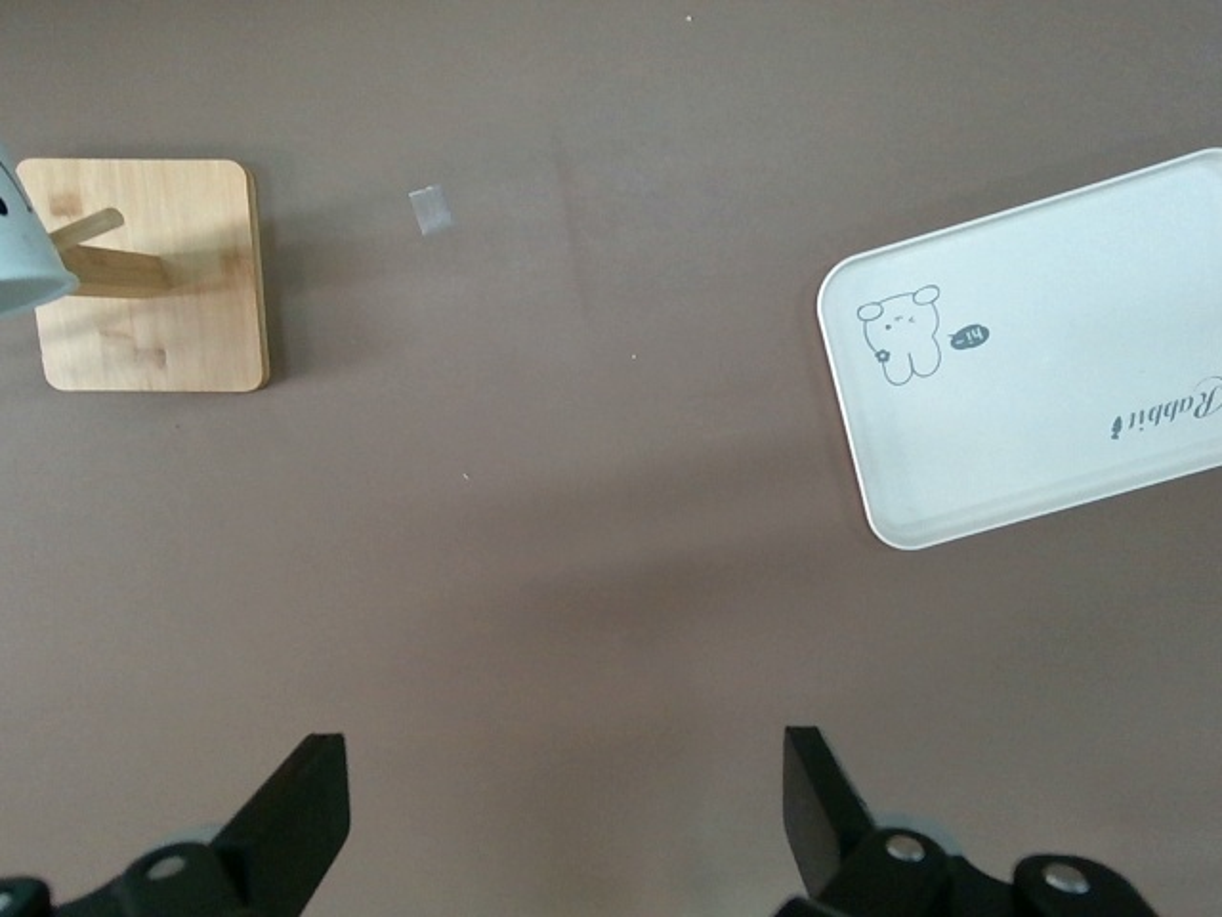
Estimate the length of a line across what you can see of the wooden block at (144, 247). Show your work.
Real span ≈ 15.9 cm
Opposite edges: (144, 161), (144, 390)
Apparent span = 390 − 161 = 229 px
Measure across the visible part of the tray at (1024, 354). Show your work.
Real span ≈ 21.8 cm
Opposite edges: (1010, 211), (1089, 499)
Apparent span = √((1089 − 1010)² + (499 − 211)²) = 299 px
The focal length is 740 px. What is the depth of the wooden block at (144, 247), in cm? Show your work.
Distance from the camera = focal length × real span / apparent span = 740 × 15.9 / 229 = 51.4 cm
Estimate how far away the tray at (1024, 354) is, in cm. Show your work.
Distance from the camera = focal length × real span / apparent span = 740 × 21.8 / 299 = 54.0 cm
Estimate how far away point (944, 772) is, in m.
0.59
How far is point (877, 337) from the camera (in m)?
0.53
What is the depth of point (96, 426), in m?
0.55
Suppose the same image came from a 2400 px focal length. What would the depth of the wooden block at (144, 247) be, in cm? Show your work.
Distance from the camera = focal length × real span / apparent span = 2400 × 15.9 / 229 = 166.6 cm
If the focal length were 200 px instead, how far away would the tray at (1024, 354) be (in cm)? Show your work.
Distance from the camera = focal length × real span / apparent span = 200 × 21.8 / 299 = 14.6 cm
